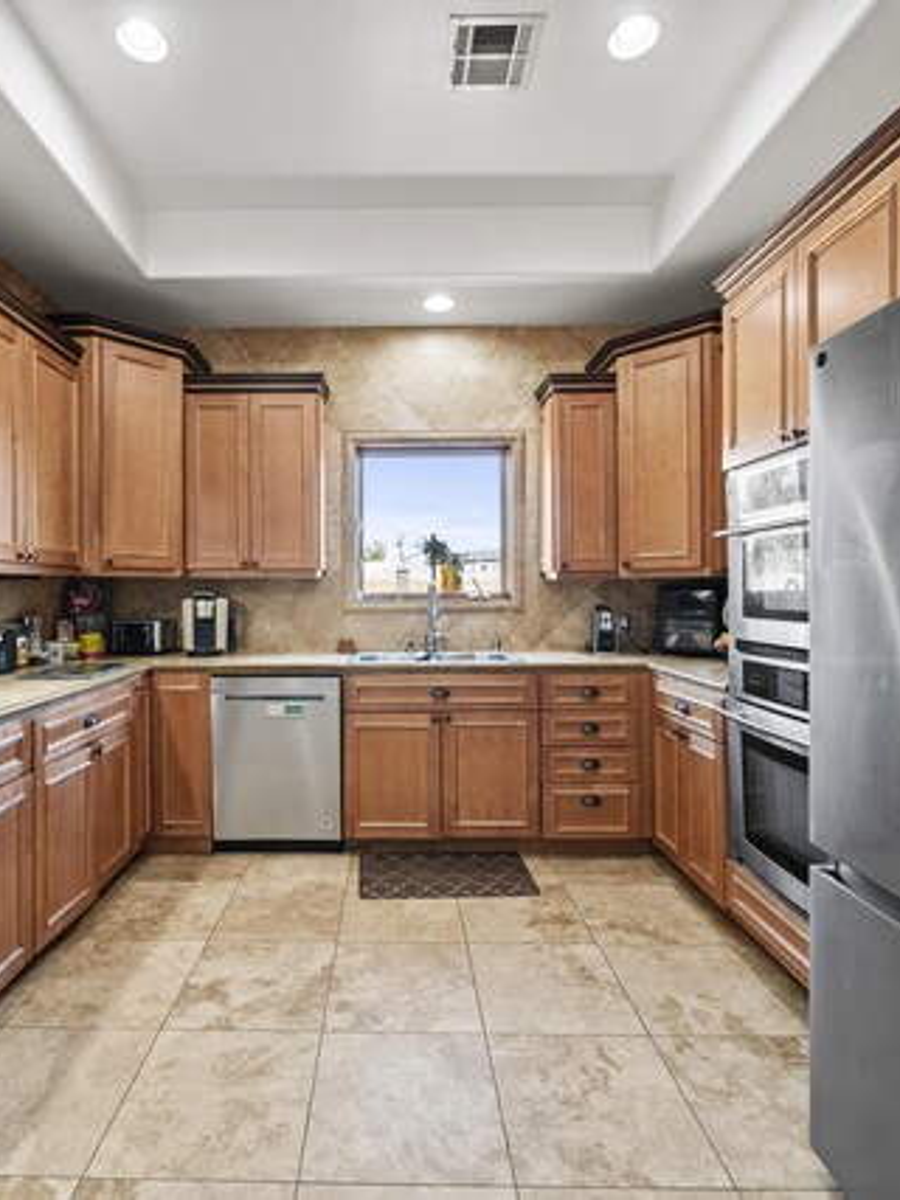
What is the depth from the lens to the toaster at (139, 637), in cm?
358.6
